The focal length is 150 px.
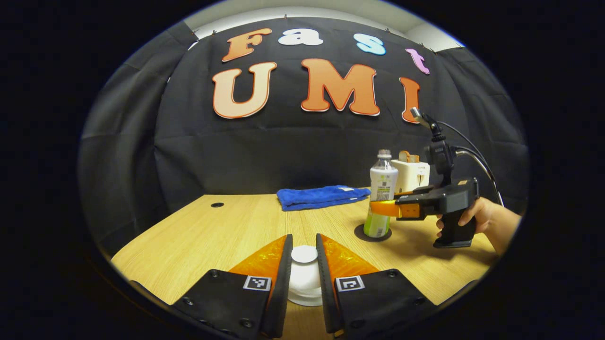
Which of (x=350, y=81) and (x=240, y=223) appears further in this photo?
(x=350, y=81)

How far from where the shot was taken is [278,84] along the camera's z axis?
22.19 inches

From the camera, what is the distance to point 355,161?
0.68 metres

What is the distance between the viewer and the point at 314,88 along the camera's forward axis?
0.57 meters

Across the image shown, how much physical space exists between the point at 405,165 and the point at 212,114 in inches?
34.04

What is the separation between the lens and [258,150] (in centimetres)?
64.6

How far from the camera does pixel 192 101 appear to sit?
511 mm

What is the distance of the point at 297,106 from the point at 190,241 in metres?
0.68

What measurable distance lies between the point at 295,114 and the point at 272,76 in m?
0.25

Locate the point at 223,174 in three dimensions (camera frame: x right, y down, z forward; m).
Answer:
(-0.386, 0.001, 0.660)

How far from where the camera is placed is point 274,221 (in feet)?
1.44

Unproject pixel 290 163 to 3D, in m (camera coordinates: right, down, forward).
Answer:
(-0.056, -0.054, 0.669)

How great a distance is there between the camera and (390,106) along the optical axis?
0.59 m

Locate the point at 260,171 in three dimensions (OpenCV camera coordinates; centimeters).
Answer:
(-19.7, -1.1, 67.4)

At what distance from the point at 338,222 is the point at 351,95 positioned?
23.65 inches

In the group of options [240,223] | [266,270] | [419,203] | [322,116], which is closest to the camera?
[266,270]

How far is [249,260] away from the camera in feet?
0.30

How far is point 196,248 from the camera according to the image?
247mm

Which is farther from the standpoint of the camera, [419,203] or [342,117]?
[342,117]

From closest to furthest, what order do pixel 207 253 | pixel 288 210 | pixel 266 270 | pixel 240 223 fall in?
1. pixel 266 270
2. pixel 207 253
3. pixel 240 223
4. pixel 288 210

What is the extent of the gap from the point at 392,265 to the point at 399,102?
78.8 centimetres

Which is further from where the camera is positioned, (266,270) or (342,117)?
(342,117)

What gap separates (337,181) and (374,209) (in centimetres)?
42.3
